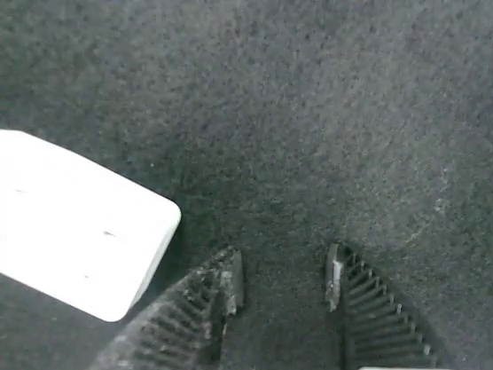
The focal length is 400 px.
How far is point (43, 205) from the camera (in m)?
0.093
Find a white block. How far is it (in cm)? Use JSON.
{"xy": [81, 236], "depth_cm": 9.5}
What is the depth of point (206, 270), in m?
0.109
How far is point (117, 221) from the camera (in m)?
0.098
